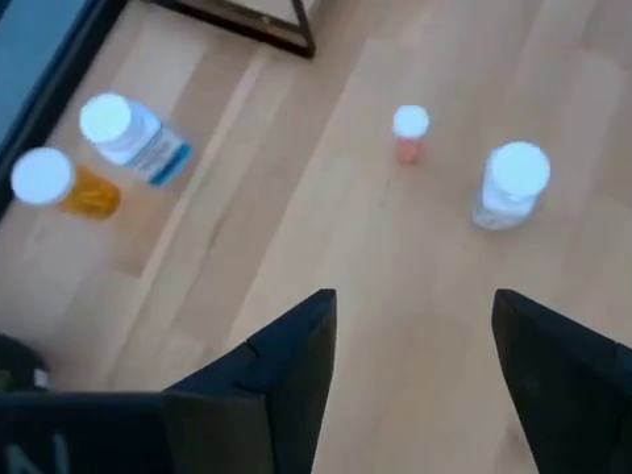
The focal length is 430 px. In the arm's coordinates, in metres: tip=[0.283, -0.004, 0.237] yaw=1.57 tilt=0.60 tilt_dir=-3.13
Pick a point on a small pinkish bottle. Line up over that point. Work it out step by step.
Small pinkish bottle: pixel (411, 124)
Where the gripper would land: (391, 341)
Error right in the picture: about 0.016 m
Error up in the picture: about 0.156 m
Picture right, in the arm's axes = (cos(yaw), sin(yaw)) = (cos(1.57), sin(1.57)) = (0.001, 1.000)
Picture up, in the arm's axes = (-sin(yaw), cos(yaw)) = (-1.000, 0.001)
Move = error right * picture right + error up * picture up = 0.016 * (0.001, 1.000) + 0.156 * (-1.000, 0.001) = (-0.156, 0.016) m
New position = tip + move = (0.283, -0.004) + (-0.156, 0.016) = (0.127, 0.012) m
Length of the move = sqrt((-0.156)^2 + 0.016^2) = 0.157 m
Lined up before moving (within 0.02 m)? 0.157 >= 0.02, so no
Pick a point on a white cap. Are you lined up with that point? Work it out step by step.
White cap: pixel (42, 173)
Where the gripper would land: (391, 341)
Error right in the picture: about -0.264 m
Error up in the picture: about 0.124 m
Picture right, in the arm's axes = (cos(yaw), sin(yaw)) = (cos(1.57), sin(1.57)) = (0.001, 1.000)
Picture up, in the arm's axes = (-sin(yaw), cos(yaw)) = (-1.000, 0.001)
Move = error right * picture right + error up * picture up = -0.264 * (0.001, 1.000) + 0.124 * (-1.000, 0.001) = (-0.124, -0.264) m
New position = tip + move = (0.283, -0.004) + (-0.124, -0.264) = (0.159, -0.268) m
Length of the move = sqrt((-0.124)^2 + (-0.264)^2) = 0.292 m
Lined up (within 0.02 m)? 0.292 >= 0.02, so no
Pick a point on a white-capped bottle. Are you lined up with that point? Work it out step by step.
White-capped bottle: pixel (516, 178)
Where the gripper would land: (391, 341)
Error right in the picture: about 0.083 m
Error up in the picture: about 0.103 m
Picture right, in the arm's axes = (cos(yaw), sin(yaw)) = (cos(1.57), sin(1.57)) = (0.001, 1.000)
Picture up, in the arm's axes = (-sin(yaw), cos(yaw)) = (-1.000, 0.001)
Move = error right * picture right + error up * picture up = 0.083 * (0.001, 1.000) + 0.103 * (-1.000, 0.001) = (-0.103, 0.083) m
New position = tip + move = (0.283, -0.004) + (-0.103, 0.083) = (0.180, 0.079) m
Length of the move = sqrt((-0.103)^2 + 0.083^2) = 0.132 m
Lined up (within 0.02 m)? 0.132 >= 0.02, so no
